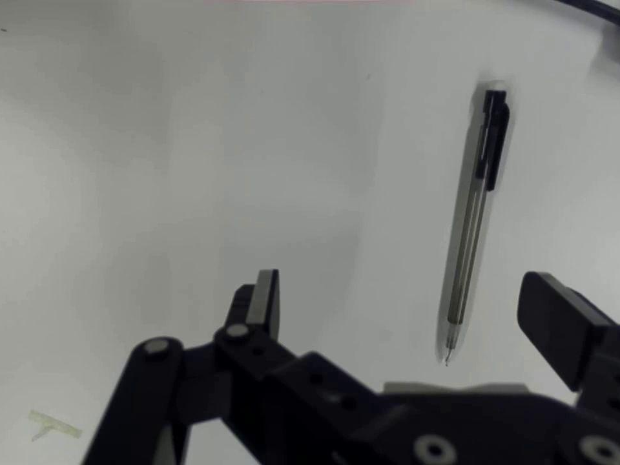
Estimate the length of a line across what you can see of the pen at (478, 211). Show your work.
Real size ≈ 13.3 cm
Opposite edges: (456, 344), (500, 90)
Apparent size = sqrt((500 - 456)^2 + (344 - 90)^2) = 258 px
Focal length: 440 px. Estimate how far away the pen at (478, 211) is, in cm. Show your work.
Depth = focal length * real size / apparent size = 440 * 13.3 / 258 = 22.7 cm
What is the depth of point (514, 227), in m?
0.219
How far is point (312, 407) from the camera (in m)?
0.081
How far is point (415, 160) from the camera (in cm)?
21.2
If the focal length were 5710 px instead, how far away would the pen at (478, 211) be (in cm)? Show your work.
Depth = focal length * real size / apparent size = 5710 * 13.3 / 258 = 294.4 cm
